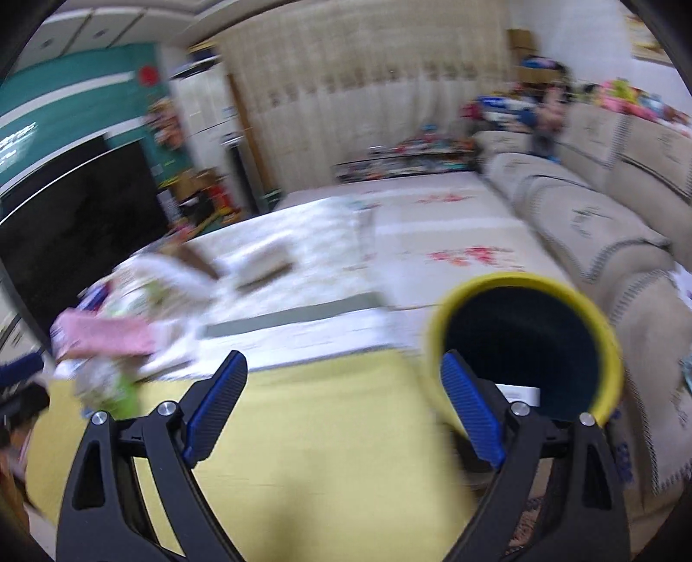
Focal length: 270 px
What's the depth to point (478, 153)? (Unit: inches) 71.8
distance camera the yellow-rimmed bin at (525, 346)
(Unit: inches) 12.5
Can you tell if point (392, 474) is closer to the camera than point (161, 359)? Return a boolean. true
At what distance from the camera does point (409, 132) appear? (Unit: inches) 93.3
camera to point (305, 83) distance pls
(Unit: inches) 83.0
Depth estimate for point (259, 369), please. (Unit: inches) 8.4
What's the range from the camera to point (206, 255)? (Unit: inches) 16.3
